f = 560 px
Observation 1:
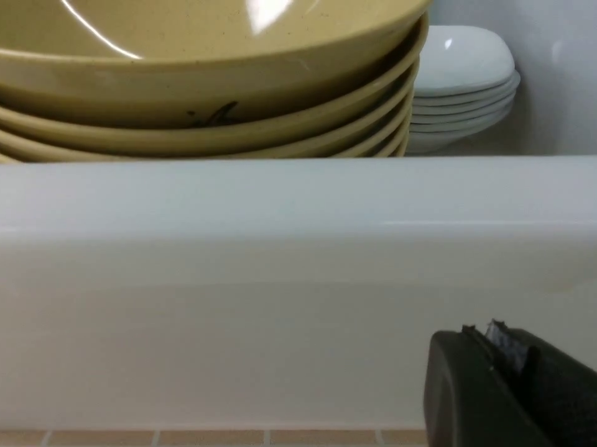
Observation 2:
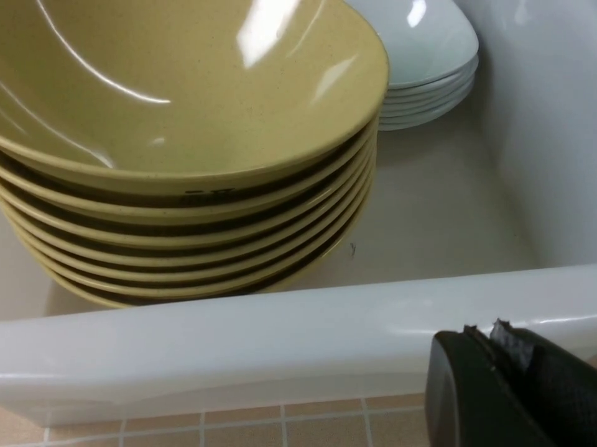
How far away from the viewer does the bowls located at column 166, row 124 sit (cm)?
35.7 cm
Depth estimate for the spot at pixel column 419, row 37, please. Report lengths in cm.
46.3 cm
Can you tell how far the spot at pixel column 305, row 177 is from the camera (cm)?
25.3 cm
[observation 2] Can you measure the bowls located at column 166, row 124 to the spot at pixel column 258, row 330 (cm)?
19.3 cm
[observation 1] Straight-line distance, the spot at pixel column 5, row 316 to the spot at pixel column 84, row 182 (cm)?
6.1 cm
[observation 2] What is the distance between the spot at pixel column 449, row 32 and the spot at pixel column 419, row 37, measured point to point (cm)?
2.4 cm
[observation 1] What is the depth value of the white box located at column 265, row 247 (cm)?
13.0 cm
